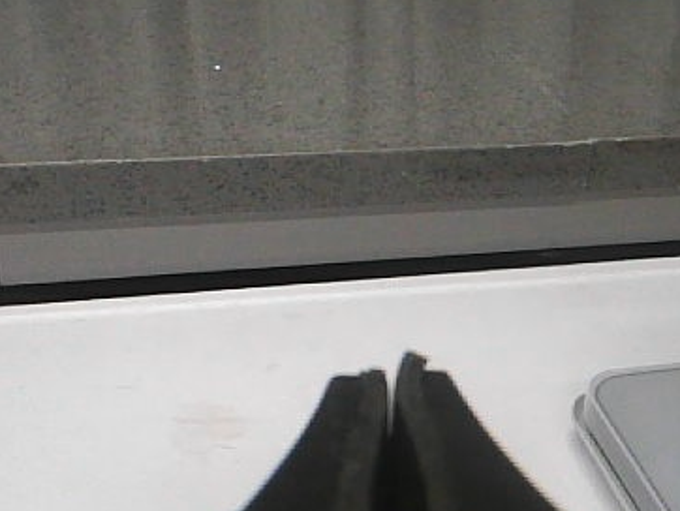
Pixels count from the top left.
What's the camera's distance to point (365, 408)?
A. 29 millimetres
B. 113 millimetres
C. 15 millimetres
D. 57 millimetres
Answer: B
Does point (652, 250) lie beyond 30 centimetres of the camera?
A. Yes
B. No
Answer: A
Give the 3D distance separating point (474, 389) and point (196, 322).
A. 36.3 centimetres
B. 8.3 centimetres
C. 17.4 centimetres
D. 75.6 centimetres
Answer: C
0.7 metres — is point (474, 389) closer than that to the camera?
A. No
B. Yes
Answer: B
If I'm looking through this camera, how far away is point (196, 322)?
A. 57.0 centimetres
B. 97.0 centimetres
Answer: A
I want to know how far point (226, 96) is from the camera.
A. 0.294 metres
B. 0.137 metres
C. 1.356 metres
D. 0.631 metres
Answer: D
